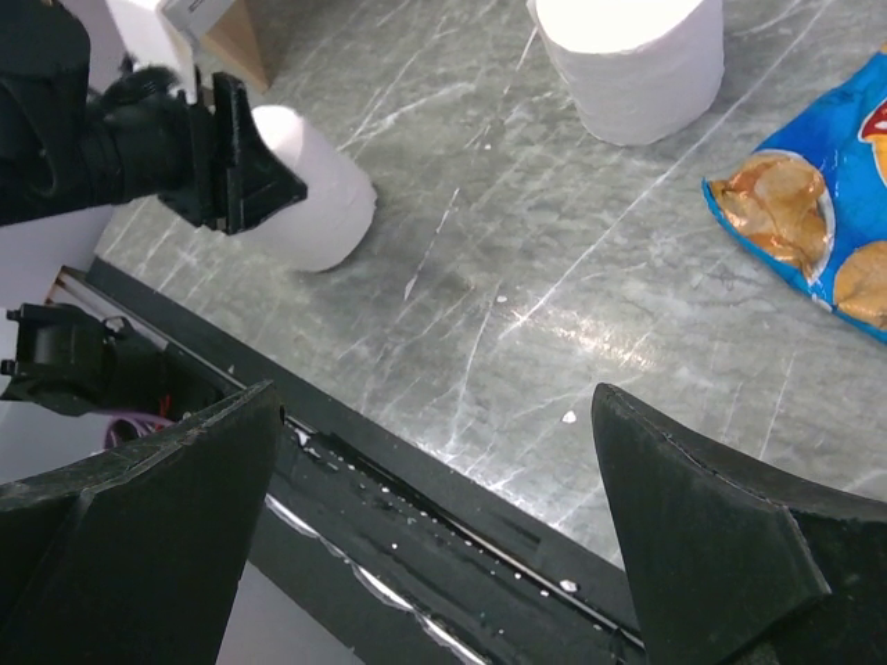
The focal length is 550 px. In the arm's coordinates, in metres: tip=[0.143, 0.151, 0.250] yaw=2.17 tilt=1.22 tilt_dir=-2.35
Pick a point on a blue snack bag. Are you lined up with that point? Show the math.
Blue snack bag: pixel (801, 204)
Going straight down, the gripper lands at: (621, 455)
Error right in the image ≈ 0.124 m
Error up in the image ≈ 0.141 m
Image right, in the arm's axes = (cos(yaw), sin(yaw)) = (cos(2.17), sin(2.17)) = (-0.564, 0.826)
Image up, in the arm's axes = (-sin(yaw), cos(yaw)) = (-0.826, -0.564)
Move = error right · image right + error up · image up = 0.124 · (-0.564, 0.826) + 0.141 · (-0.826, -0.564) = (-0.186, 0.023) m
Target = tip + move = (0.143, 0.151) + (-0.186, 0.023) = (-0.043, 0.174) m
Length of the move = √((-0.186)² + 0.023²) = 0.187 m
Lined up (within 0.02 m)? 0.187 ≥ 0.02, so no
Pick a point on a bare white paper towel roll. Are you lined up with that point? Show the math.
Bare white paper towel roll: pixel (639, 63)
Going straight down, the gripper lands at: (621, 455)
Error right in the image ≈ 0.049 m
Error up in the image ≈ 0.227 m
Image right, in the arm's axes = (cos(yaw), sin(yaw)) = (cos(2.17), sin(2.17)) = (-0.564, 0.826)
Image up, in the arm's axes = (-sin(yaw), cos(yaw)) = (-0.826, -0.564)
Move = error right · image right + error up · image up = 0.049 · (-0.564, 0.826) + 0.227 · (-0.826, -0.564) = (-0.215, -0.088) m
Target = tip + move = (0.143, 0.151) + (-0.215, -0.088) = (-0.072, 0.063) m
Length of the move = √((-0.215)² + (-0.088)²) = 0.232 m
Lined up (within 0.02 m)? 0.232 ≥ 0.02, so no
